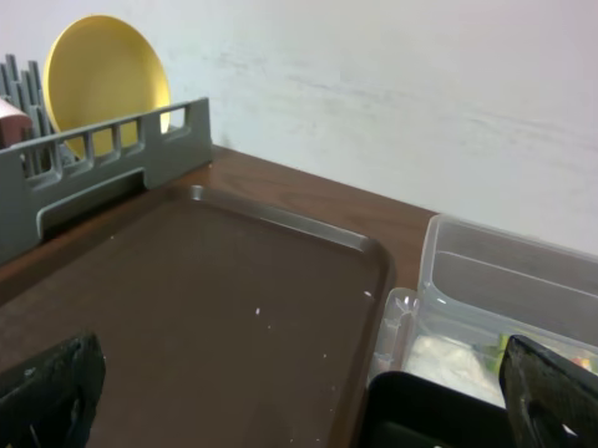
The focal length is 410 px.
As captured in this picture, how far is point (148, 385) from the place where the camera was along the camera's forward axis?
0.280 m

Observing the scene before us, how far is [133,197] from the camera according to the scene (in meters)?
0.500

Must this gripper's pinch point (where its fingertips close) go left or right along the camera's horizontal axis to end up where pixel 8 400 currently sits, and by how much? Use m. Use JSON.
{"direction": "left", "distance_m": 0.047}

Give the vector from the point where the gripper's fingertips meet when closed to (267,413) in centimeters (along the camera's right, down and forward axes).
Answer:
(-2.1, 9.5, 18.0)

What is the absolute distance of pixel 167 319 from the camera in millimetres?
335

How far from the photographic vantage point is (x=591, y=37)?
1.497 ft

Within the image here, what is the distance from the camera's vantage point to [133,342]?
31.0 centimetres

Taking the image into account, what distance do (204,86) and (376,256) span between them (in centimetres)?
42.7

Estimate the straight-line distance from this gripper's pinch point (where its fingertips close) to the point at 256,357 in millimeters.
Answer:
234

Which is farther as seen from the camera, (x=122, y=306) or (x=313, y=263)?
(x=313, y=263)

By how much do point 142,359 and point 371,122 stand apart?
0.447 meters

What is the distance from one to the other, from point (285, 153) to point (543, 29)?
38.5 cm

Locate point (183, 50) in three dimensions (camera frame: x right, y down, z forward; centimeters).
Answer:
(-19.3, -29.1, 67.2)

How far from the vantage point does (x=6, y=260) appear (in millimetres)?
368

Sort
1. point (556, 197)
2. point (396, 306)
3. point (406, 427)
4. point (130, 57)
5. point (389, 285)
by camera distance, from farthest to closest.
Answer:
1. point (556, 197)
2. point (130, 57)
3. point (389, 285)
4. point (396, 306)
5. point (406, 427)

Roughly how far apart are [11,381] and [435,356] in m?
0.293

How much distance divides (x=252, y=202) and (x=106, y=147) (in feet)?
0.596

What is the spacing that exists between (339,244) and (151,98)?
319 millimetres

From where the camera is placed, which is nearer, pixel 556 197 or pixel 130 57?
pixel 130 57

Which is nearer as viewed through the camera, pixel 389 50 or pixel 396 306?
pixel 396 306

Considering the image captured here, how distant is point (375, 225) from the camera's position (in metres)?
0.542

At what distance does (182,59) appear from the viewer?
0.679m

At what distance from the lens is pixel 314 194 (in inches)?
23.64

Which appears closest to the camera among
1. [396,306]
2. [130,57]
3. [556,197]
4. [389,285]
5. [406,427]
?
[406,427]

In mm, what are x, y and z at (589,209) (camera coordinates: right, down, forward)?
(382, -19, 528)

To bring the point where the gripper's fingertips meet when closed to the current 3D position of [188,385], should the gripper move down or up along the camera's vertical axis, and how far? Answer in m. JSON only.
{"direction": "down", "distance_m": 0.080}

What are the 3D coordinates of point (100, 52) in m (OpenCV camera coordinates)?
(-0.231, -0.199, 0.464)
